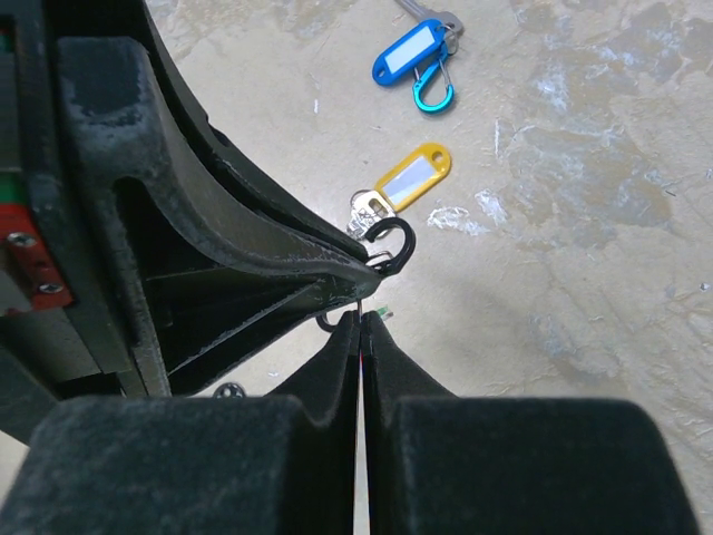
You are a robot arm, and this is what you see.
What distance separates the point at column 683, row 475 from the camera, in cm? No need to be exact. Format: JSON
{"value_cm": 19}
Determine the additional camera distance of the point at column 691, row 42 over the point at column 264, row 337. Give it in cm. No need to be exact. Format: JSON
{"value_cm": 8}
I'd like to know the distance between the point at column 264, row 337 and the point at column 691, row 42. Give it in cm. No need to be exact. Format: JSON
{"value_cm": 25}
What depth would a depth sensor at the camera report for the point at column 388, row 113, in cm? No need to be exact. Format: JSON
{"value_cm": 26}
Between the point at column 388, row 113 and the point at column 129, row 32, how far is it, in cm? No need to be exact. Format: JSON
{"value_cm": 21}
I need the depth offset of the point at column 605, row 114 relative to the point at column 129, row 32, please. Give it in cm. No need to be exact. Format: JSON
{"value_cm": 16}
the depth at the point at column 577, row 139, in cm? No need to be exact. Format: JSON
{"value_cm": 23}
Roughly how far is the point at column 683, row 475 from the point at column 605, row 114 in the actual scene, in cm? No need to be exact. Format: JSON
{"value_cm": 17}
